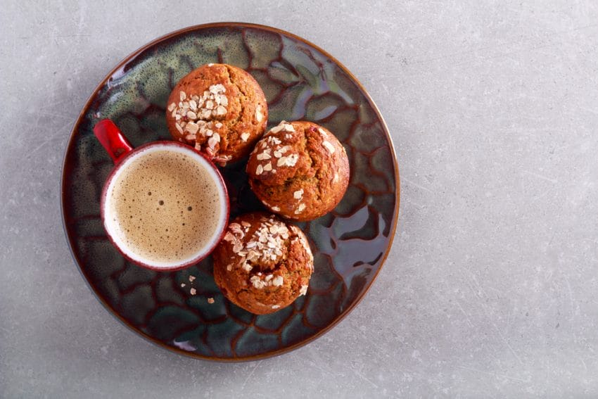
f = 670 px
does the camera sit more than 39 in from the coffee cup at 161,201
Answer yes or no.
No
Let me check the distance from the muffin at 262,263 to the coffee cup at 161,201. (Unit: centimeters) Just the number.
8.1
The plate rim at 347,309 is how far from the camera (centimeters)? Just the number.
48.9
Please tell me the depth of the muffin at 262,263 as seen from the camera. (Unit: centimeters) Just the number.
44.2
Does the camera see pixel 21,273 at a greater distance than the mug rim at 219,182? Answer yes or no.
Yes
